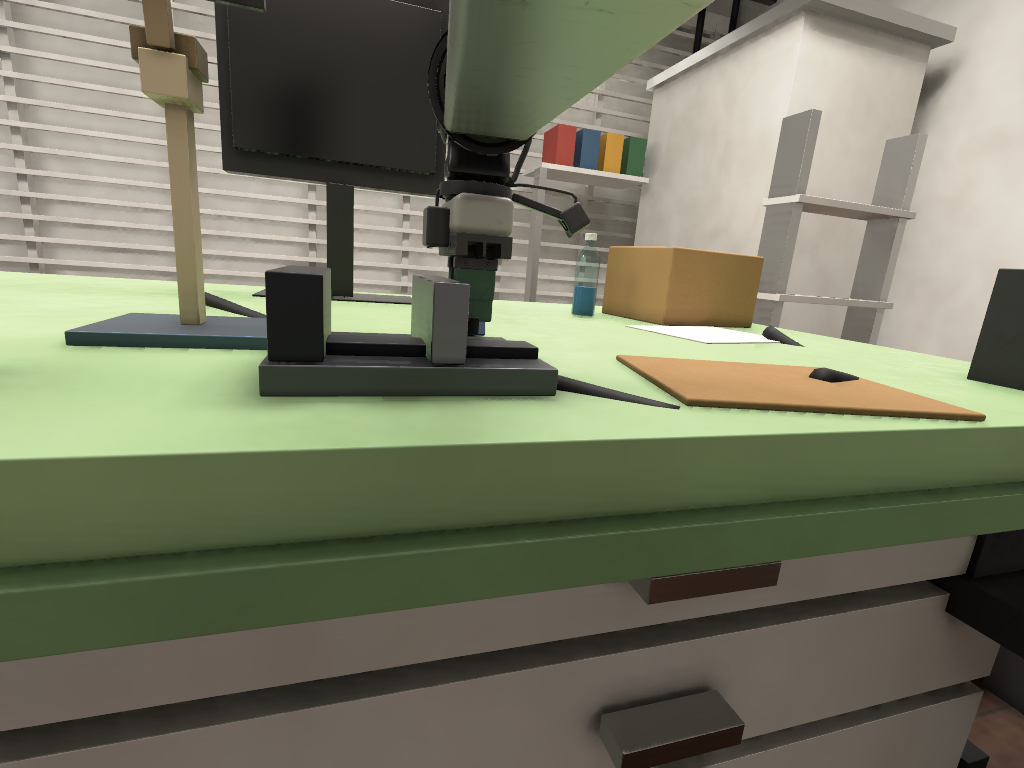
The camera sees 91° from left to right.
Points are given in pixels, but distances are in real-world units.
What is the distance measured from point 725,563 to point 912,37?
433.1 cm

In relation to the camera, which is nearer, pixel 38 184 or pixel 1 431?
pixel 1 431

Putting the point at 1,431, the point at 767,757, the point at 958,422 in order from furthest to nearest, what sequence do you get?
1. the point at 767,757
2. the point at 958,422
3. the point at 1,431

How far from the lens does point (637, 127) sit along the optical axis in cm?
517.3

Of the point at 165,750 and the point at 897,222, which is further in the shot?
the point at 897,222

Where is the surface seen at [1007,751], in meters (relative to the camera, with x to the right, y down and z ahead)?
(1.042, 0.773, 1.057)

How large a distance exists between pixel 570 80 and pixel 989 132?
445.3 centimetres

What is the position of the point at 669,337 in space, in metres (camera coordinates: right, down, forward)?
(0.301, -0.089, 0.960)

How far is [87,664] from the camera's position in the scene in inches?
15.93

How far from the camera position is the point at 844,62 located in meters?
3.099

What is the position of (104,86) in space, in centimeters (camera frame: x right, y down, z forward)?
(-298.3, -217.8, 368.0)

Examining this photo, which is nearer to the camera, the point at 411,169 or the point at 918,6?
the point at 411,169

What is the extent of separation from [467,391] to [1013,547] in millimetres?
876

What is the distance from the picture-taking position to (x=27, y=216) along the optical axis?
3.730 metres

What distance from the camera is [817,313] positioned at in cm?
351.8

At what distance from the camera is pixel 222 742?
45.6 centimetres

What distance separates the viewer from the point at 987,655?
81.8 centimetres

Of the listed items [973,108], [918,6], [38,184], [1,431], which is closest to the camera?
[1,431]

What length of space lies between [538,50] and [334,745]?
0.596 m

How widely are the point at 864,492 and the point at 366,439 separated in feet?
1.377

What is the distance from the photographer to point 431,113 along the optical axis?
1.150m

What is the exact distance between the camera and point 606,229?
5343mm

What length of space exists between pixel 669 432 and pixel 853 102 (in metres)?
3.931
